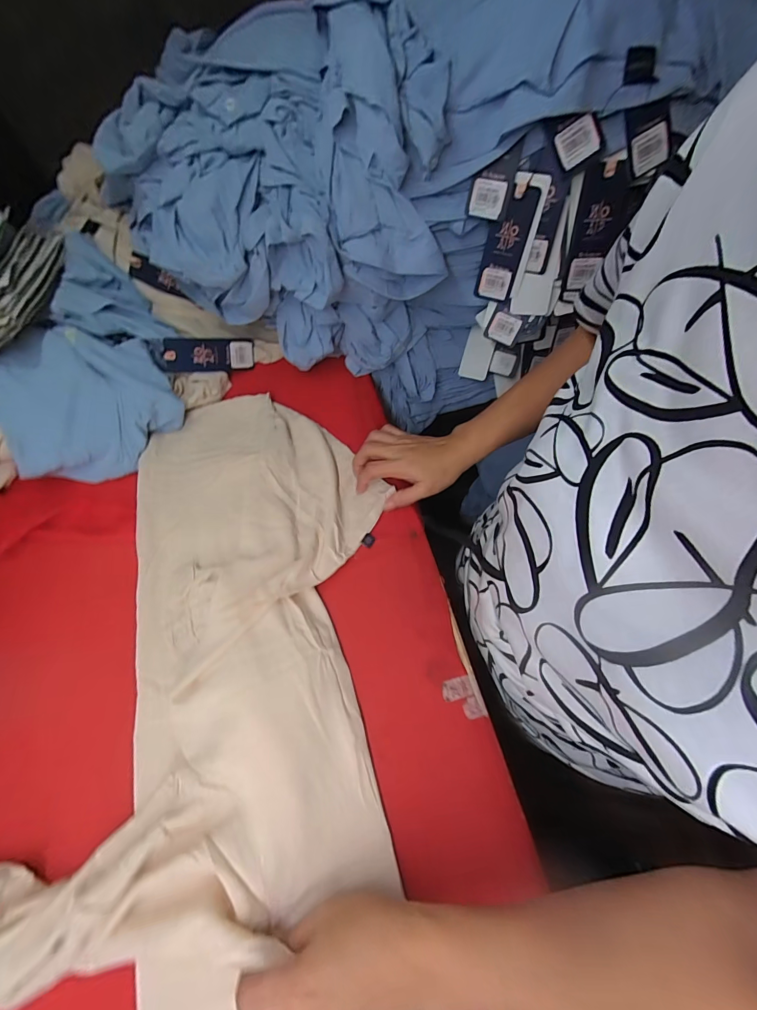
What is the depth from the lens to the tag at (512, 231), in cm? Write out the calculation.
Edge pixels: (531, 176), (481, 299)
True size across the view ≈ 15.4 cm
Apparent size = sqrt((531 - 481)^2 + (299 - 176)^2) = 133 px
Focal length ≈ 390 px
Depth = focal length * true size / apparent size = 390 * 15.4 / 133 = 45.2 cm
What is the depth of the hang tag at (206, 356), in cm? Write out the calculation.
Edge pixels: (159, 355), (254, 355)
True size across the view ≈ 13.3 cm
Apparent size = 254 - 159 = 95 px
Depth = focal length * true size / apparent size = 390 * 13.3 / 95 = 54.6 cm
